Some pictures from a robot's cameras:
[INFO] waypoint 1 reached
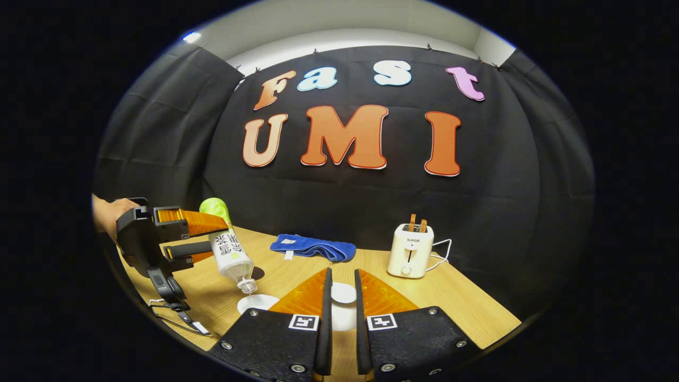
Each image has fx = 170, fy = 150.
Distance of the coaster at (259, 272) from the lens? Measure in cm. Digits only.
40
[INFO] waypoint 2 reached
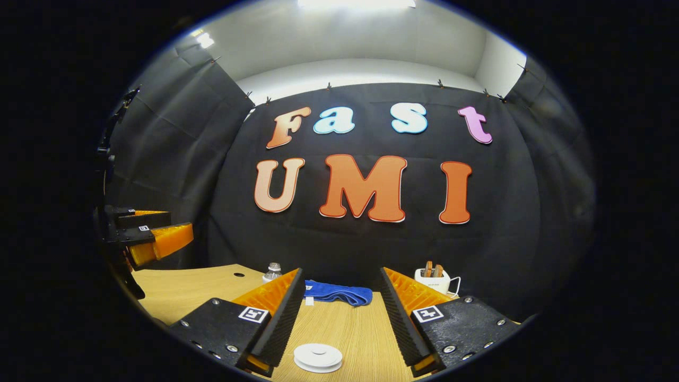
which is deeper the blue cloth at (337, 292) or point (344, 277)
point (344, 277)
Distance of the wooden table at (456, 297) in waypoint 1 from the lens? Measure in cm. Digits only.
26
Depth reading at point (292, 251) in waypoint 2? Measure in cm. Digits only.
70
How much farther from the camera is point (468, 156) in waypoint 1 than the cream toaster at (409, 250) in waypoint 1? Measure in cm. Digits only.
8
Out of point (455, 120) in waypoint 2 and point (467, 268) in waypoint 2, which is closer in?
point (467, 268) in waypoint 2
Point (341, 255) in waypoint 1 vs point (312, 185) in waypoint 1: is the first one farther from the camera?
nope
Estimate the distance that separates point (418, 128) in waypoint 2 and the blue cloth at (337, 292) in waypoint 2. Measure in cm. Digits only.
89
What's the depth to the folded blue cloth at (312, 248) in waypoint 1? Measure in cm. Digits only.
60
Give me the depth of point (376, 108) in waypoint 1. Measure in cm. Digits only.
60
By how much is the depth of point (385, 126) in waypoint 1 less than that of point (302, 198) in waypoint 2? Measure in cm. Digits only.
16
